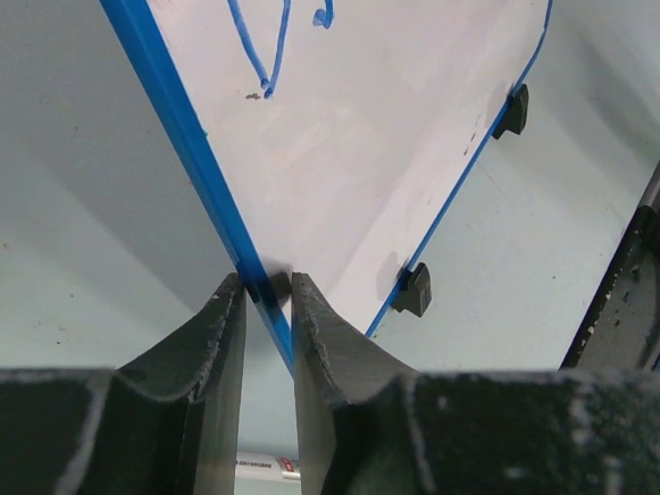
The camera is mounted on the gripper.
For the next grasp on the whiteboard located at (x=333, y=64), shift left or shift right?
right
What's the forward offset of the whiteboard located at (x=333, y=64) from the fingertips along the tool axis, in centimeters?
4.2
